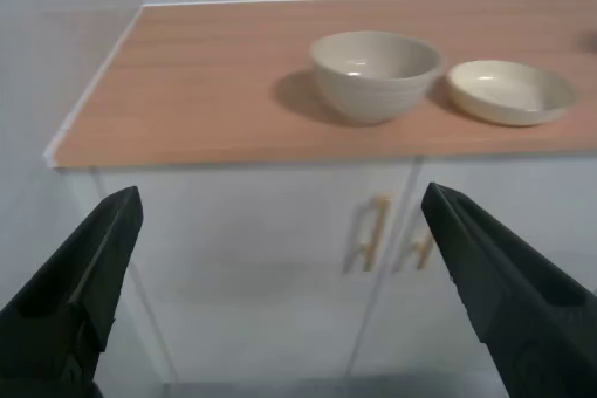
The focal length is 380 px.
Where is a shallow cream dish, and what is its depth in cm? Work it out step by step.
Location: (510, 90)
Edges: (450, 88), (573, 99)
Apparent size = √((573 − 450)² + (99 − 88)²) = 123 px
Physical size ≈ 14.9 cm
Distance = focal length × physical size ÷ apparent size = 380 × 14.9 ÷ 123 = 46.0 cm
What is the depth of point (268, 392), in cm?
92.3
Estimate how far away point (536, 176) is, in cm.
45.0
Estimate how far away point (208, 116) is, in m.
0.416
